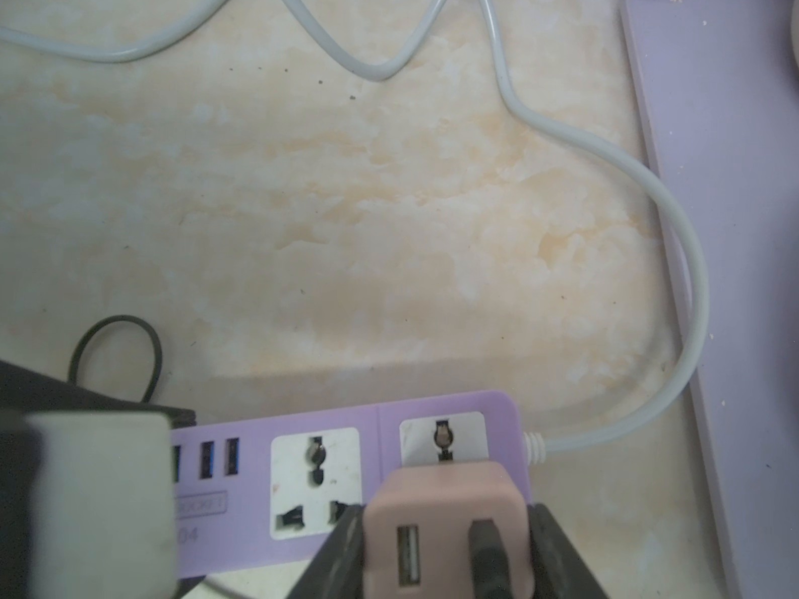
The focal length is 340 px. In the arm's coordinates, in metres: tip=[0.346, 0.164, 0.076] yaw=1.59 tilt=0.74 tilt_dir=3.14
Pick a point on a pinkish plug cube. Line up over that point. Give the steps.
Pinkish plug cube: pixel (444, 512)
Spot straight below the gripper: (448, 498)
Offset right in the image ≈ -0.001 m
Offset up in the image ≈ 0.001 m
Image right, in the arm's axes = (cos(yaw), sin(yaw)) = (cos(1.59), sin(1.59)) = (-0.019, 1.000)
Image up, in the arm's axes = (-sin(yaw), cos(yaw)) = (-1.000, -0.019)
Move = offset right · image right + offset up · image up = -0.001 · (-0.019, 1.000) + 0.001 · (-1.000, -0.019) = (-0.001, -0.001) m
New position = tip + move = (0.346, 0.164) + (-0.001, -0.001) = (0.345, 0.163) m
Length of the move = √((-0.001)² + (-0.001)²) = 0.001 m
Lined up before the move (within 0.02 m)? 0.001 < 0.02, so yes
